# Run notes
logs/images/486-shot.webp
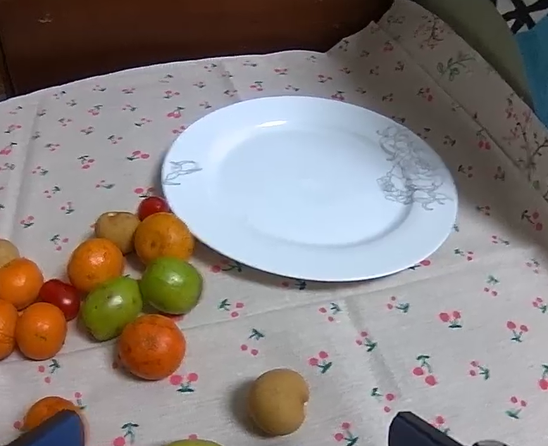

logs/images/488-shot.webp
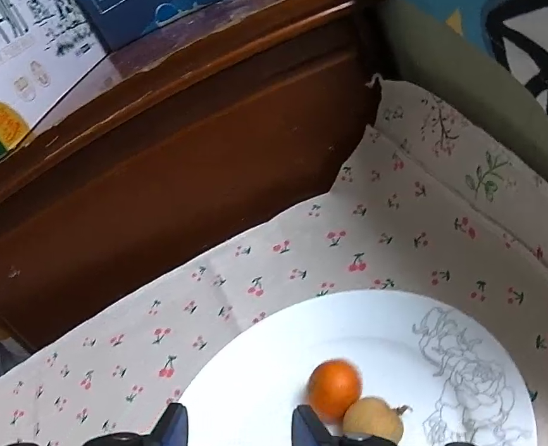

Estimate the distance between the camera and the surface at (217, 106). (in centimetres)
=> 36.0 cm
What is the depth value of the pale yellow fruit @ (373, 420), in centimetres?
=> 20.1 cm
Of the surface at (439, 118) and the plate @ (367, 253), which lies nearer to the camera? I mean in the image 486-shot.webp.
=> the plate @ (367, 253)
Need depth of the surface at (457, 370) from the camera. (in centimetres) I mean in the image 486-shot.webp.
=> 22.8 cm
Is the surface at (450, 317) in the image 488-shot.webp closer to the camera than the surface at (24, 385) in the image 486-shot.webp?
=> no
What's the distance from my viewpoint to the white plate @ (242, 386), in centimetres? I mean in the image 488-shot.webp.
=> 27.0 cm
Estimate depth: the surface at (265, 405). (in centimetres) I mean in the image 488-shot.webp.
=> 25.7 cm
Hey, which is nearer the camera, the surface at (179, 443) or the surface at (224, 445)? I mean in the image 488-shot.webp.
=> the surface at (179, 443)
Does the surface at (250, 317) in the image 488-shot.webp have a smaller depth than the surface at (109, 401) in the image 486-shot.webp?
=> no
